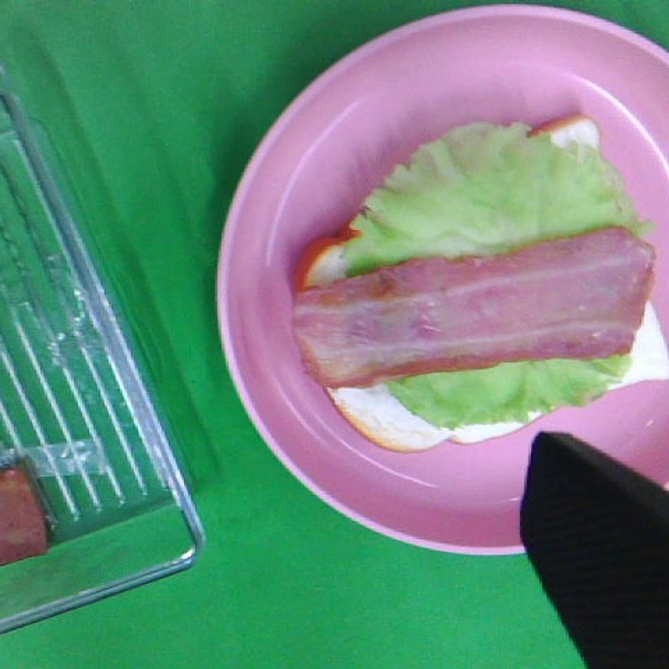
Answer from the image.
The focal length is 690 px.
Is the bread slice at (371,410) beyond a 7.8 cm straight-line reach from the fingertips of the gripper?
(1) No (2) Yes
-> (2)
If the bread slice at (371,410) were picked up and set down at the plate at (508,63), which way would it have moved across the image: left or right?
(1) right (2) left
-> (1)
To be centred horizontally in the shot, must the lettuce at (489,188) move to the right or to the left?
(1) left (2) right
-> (1)
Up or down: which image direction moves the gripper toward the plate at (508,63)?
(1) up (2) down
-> (1)
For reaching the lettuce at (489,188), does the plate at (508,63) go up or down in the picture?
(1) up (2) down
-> (2)
